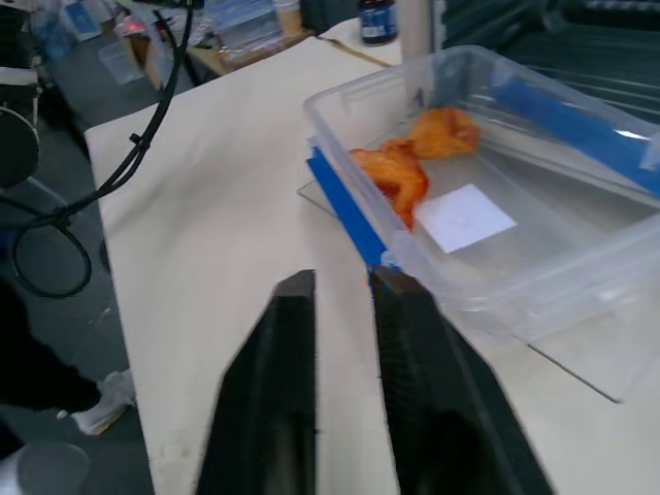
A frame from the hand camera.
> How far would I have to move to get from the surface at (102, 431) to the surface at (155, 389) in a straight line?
Around 92.2 cm, point to point.
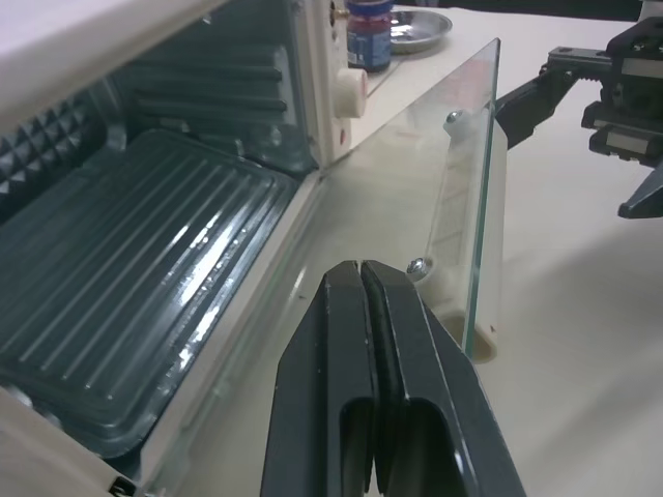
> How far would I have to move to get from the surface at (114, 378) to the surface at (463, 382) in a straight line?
Around 18.9 cm, point to point.
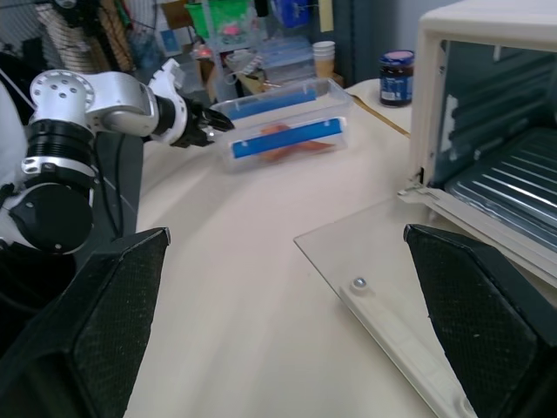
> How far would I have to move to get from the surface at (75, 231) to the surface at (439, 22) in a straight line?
Around 34.4 cm, point to point.
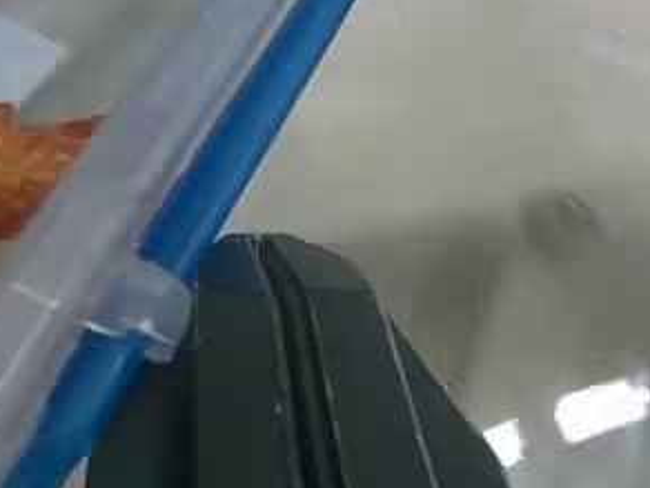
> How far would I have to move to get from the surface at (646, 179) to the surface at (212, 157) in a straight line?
Around 16.9 cm, point to point.
